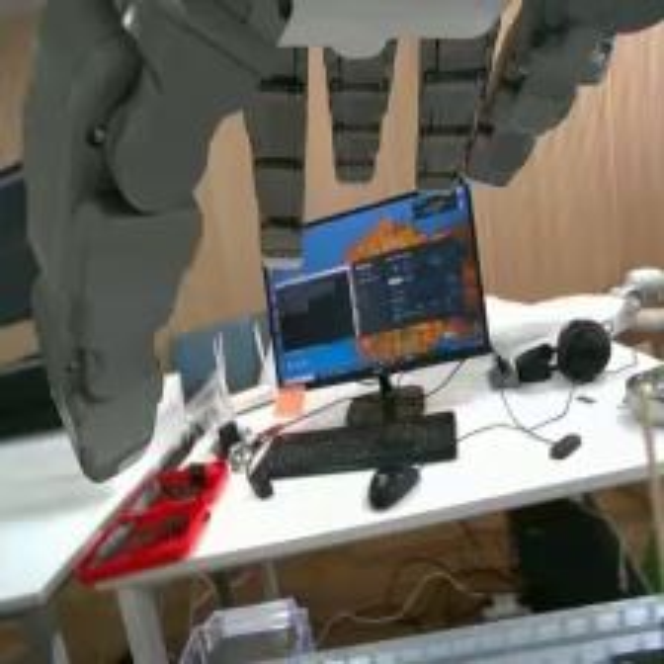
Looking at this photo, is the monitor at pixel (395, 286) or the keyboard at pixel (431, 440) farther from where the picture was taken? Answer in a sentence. Depth comparison of the monitor at pixel (395, 286) and the keyboard at pixel (431, 440): the farther is the monitor.
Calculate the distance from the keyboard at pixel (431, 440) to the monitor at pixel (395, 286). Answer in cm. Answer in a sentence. As the crow flies, the keyboard at pixel (431, 440) to the monitor at pixel (395, 286) is 31.6 centimeters.
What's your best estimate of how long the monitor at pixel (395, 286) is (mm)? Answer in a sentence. Along its longest axis, the monitor at pixel (395, 286) measures 540 millimeters.
